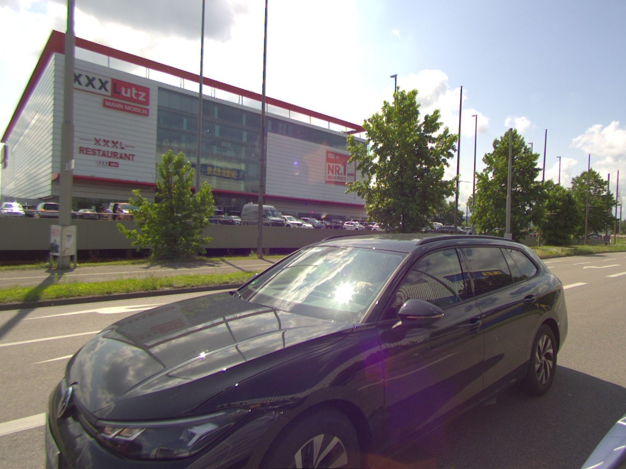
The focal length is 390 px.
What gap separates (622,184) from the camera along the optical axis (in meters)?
60.3

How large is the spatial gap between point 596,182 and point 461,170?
119 feet

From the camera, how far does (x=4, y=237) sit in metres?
15.4

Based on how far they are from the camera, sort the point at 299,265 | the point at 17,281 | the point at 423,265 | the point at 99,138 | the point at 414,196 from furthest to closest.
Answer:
the point at 99,138, the point at 414,196, the point at 17,281, the point at 299,265, the point at 423,265

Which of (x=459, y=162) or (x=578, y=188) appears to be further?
(x=578, y=188)

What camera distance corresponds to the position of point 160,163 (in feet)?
51.2

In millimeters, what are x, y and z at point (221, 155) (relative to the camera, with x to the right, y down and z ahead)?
(-18617, -15567, 79420)

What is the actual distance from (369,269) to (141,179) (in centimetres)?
7306

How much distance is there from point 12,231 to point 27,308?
10738 mm

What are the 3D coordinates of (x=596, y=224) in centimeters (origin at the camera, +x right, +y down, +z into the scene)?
(3738, -128, 5069)

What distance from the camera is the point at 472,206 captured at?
35.5 meters

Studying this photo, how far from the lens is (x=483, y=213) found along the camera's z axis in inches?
1386

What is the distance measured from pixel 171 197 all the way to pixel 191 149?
211 ft

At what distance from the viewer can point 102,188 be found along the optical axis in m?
65.1

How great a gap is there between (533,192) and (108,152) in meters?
63.1

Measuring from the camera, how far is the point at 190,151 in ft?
248

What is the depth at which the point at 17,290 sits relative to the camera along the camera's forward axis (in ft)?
26.4

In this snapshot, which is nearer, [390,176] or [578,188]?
[390,176]

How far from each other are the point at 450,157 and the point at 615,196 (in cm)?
3863

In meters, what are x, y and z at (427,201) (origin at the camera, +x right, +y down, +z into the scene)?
(6.99, -1.92, 23.61)

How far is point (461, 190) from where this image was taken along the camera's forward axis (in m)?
27.5

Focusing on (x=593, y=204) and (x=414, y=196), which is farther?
(x=593, y=204)

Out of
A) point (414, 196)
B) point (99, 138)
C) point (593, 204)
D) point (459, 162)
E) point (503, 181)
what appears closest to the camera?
point (414, 196)
